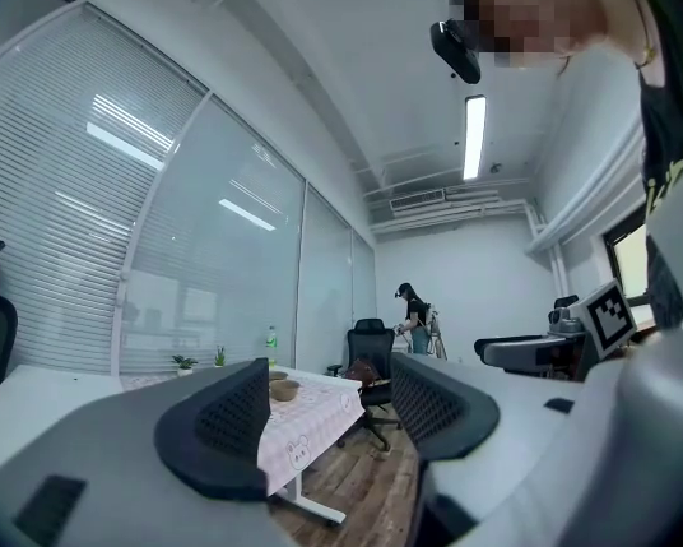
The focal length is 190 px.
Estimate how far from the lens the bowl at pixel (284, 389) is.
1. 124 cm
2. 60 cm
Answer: 2.
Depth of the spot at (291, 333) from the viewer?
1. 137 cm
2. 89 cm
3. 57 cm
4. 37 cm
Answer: 1.
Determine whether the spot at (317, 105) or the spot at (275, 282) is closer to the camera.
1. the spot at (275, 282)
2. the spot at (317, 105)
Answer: 1.
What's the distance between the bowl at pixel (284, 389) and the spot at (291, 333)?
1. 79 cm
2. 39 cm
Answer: 1.
